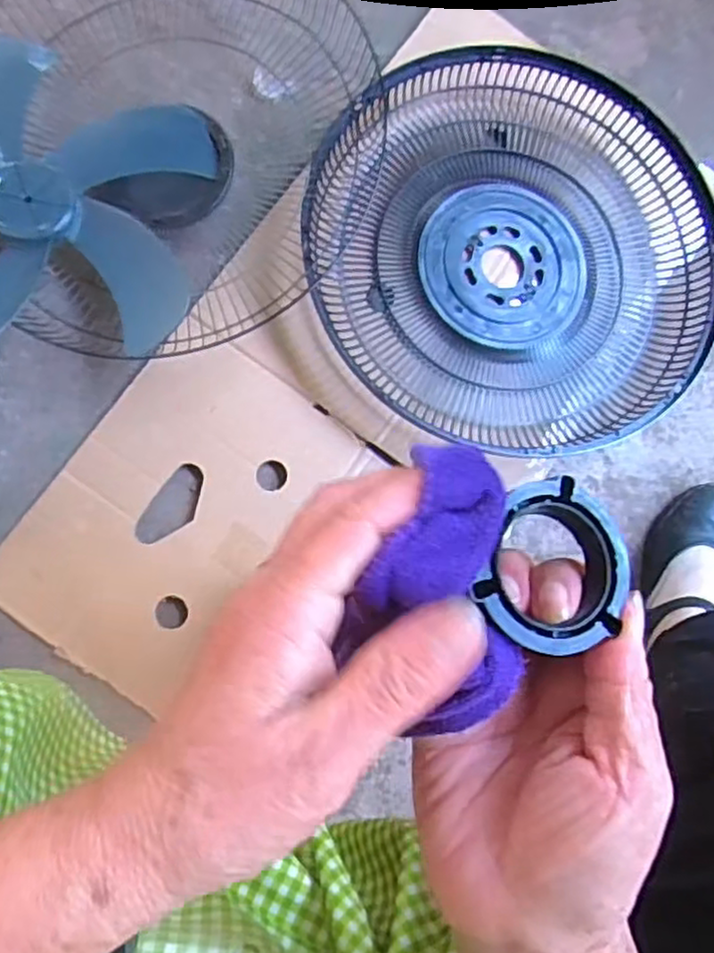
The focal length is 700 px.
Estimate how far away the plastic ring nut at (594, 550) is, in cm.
21.8
